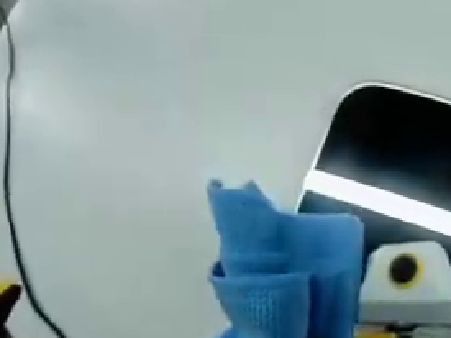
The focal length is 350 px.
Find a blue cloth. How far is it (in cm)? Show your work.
Pixel: (287, 273)
Edges: (211, 276), (357, 294)
Span in the image = sqrt((357 - 211)^2 + (294 - 276)^2) = 147 px
Actual span ≈ 4.6 cm
Depth = focal length * actual span / span in the image = 350 * 4.6 / 147 = 11.0 cm
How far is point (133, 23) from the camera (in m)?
0.22
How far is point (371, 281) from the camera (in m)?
0.12
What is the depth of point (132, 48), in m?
0.21
